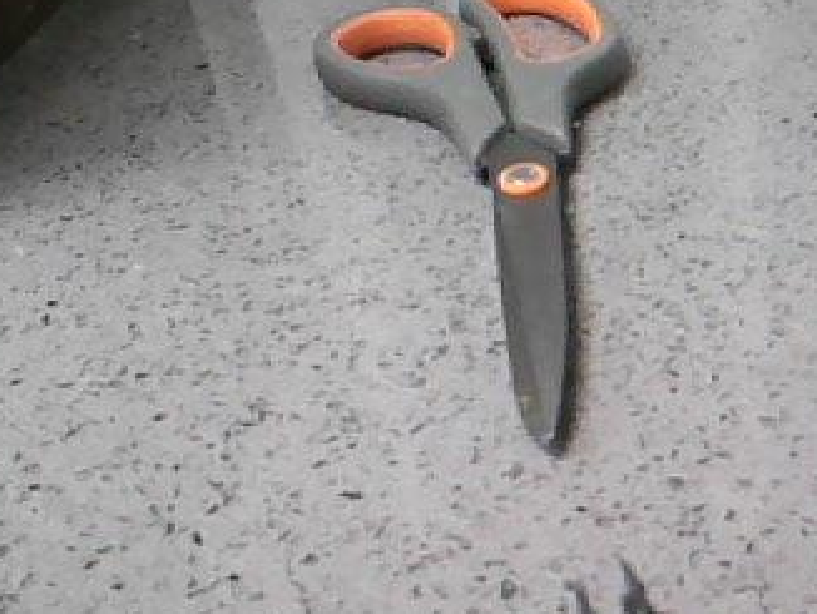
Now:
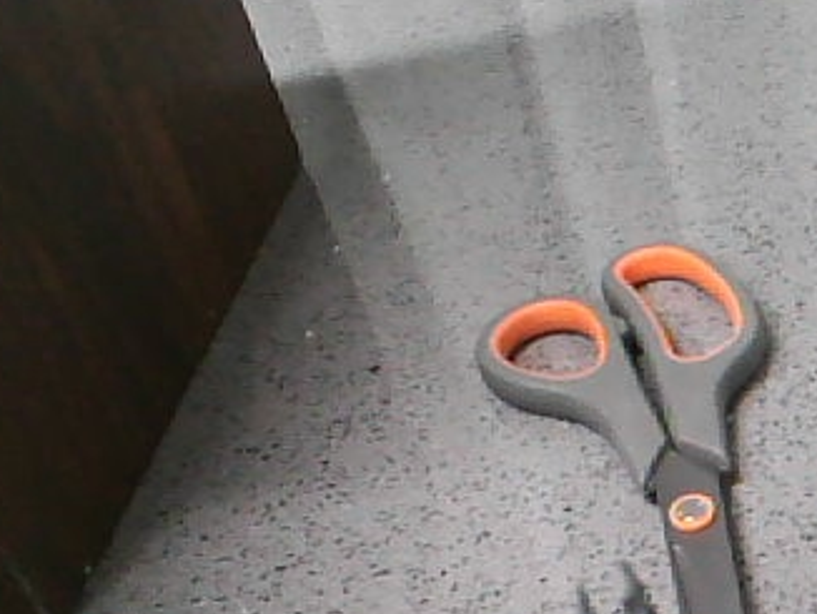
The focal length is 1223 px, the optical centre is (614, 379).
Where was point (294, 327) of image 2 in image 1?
[120, 29]
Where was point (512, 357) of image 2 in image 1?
[352, 55]
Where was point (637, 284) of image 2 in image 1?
[498, 9]
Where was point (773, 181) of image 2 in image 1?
out of view
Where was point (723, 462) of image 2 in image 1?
[563, 146]
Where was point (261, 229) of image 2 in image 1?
out of view
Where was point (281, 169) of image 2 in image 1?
out of view
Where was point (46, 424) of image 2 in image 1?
out of view
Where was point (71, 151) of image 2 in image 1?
out of view
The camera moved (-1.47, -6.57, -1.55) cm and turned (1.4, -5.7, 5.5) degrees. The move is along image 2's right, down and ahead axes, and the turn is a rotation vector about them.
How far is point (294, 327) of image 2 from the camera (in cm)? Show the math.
Match in image 1: (120, 29)
Lens distortion: small
Corrected for the turn = (120, 29) rotated by (-1.4, 5.7, -5.5) degrees = (231, 114)
Parallax in y = 114 − 327 = -213 px
Pixels from centre = 114 − 379 = -265 px
Depth = (focal length × move down − pixels from centre × move ahead) ÷ parallax = (1223 × (-6.57) − (-265) × (-1.55)) ÷ (-213) = (-8035.11 − 410.75) ÷ (-213) = -8445.86 ÷ (-213) = 39.7 cm
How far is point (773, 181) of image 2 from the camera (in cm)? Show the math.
Match in image 1: out of view, so can't triangulate
Depth ≈ 41.7 cm
